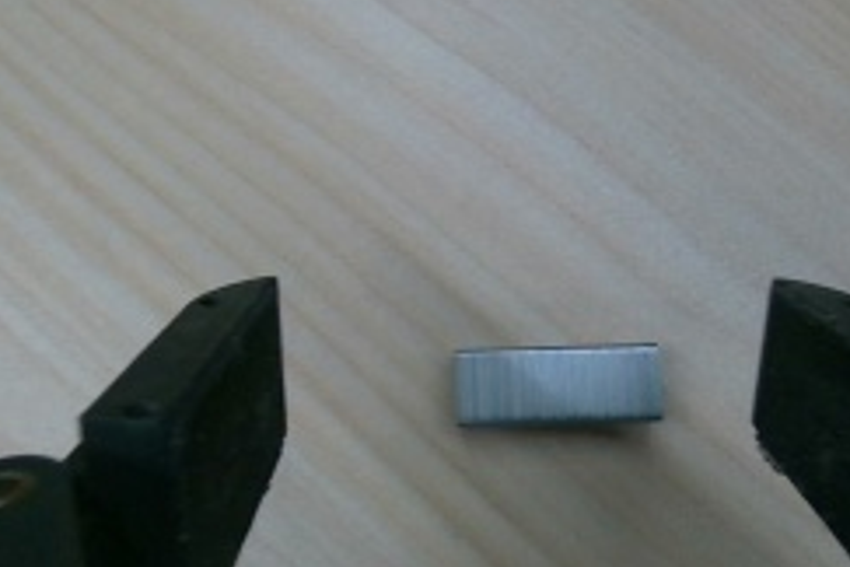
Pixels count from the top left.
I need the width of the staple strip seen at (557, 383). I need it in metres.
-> 0.013 m
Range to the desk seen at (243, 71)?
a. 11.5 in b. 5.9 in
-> b
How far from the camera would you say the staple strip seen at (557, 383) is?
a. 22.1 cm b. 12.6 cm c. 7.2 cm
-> b
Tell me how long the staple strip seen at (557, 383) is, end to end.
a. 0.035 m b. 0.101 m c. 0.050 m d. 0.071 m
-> a
